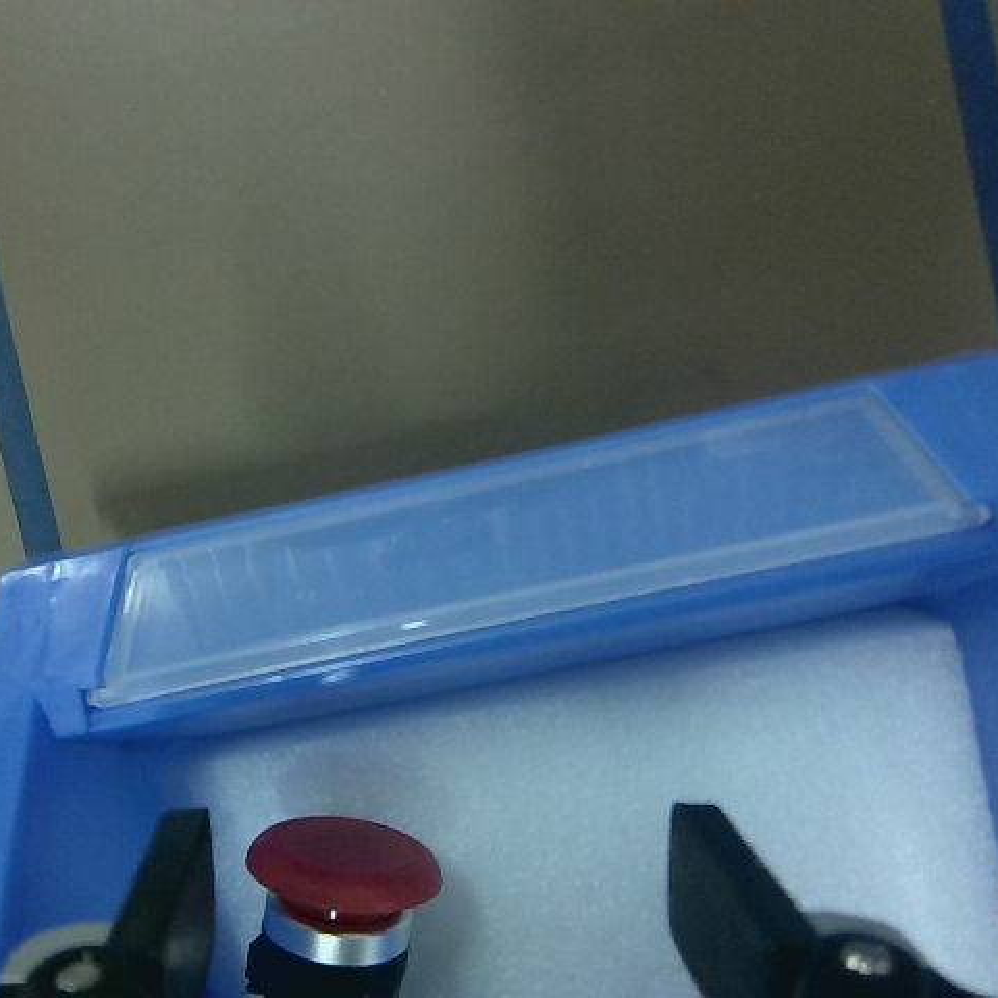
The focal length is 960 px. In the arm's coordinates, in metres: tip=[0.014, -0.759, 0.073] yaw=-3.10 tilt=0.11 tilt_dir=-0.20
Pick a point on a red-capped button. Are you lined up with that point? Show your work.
Red-capped button: pixel (348, 874)
Where the gripper would land: (442, 745)
Offset right in the image ≈ -0.017 m
Offset up in the image ≈ -0.013 m
Image right, in the arm's axes = (cos(yaw), sin(yaw)) = (cos(-3.10), sin(-3.10)) = (-0.999, -0.042)
Image up, in the arm's axes = (-sin(yaw), cos(yaw)) = (0.042, -0.999)
Move = offset right × image right + offset up × image up = -0.017 × (-0.999, -0.042) + (-0.013) × (0.042, -0.999) = (0.016, 0.014) m
Target = tip + move = (0.014, -0.759) + (0.016, 0.014) = (0.030, -0.745) m
Length of the move = √(0.016² + 0.014²) = 0.021 m
Lined up (within 0.02 m)? 0.021 ≥ 0.02, so no
